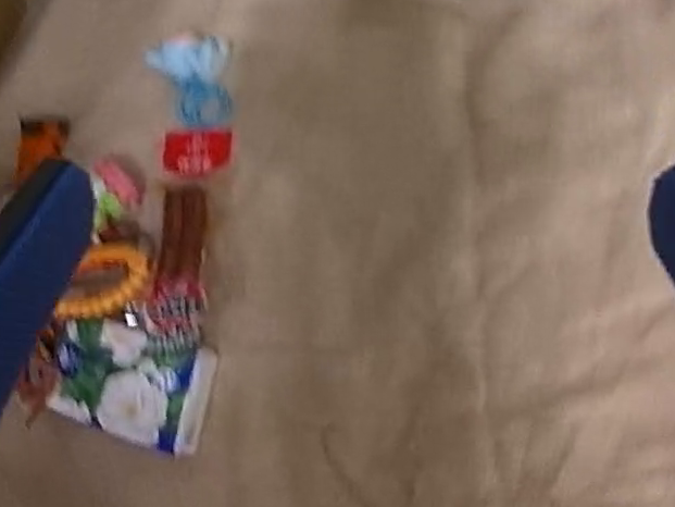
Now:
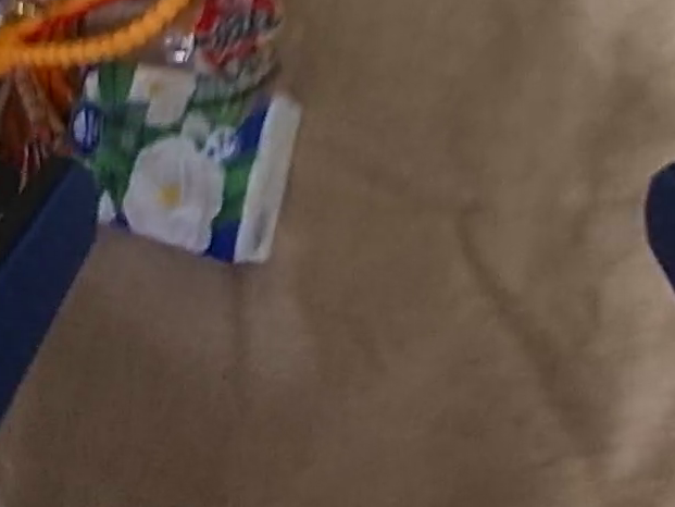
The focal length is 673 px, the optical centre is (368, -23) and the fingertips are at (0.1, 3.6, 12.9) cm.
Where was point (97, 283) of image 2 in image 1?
[71, 459]
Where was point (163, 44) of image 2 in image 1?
[124, 309]
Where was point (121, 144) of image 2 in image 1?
[94, 373]
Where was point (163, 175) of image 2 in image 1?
[125, 397]
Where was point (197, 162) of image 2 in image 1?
[148, 390]
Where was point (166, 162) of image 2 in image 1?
[127, 388]
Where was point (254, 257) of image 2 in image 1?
[187, 450]
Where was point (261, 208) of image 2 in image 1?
[191, 420]
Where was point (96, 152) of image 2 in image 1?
[76, 376]
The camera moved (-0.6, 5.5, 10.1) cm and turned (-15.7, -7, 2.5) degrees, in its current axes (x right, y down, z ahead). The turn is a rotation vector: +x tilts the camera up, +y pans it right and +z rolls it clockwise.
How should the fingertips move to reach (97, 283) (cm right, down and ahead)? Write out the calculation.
Same point in image 1: (71, 459)
Lens distortion: too large to triangulate
Depth by eye ≈ 20.3 cm
Right of the camera ≈ -9.4 cm
Down from the camera ≈ 10.6 cm
From the fingertips = (right, down, depth) - fingertips = (-9.4, 10.6, 20.3) - (0.1, 3.6, 12.9) = (-9.5, 7.0, 7.4) cm
Between the fingers? no
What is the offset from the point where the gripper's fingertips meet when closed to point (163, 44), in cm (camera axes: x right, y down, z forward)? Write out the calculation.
Same point in image 1: (124, 309)
Lens distortion: too large to triangulate
Depth by eye ≈ 20.2 cm
Right of the camera ≈ -6.4 cm
Down from the camera ≈ 2.1 cm
From the fingertips = (right, down, depth) - fingertips = (-6.4, 2.1, 20.2) - (0.1, 3.6, 12.9) = (-6.5, -1.5, 7.3) cm
Between the fingers? no
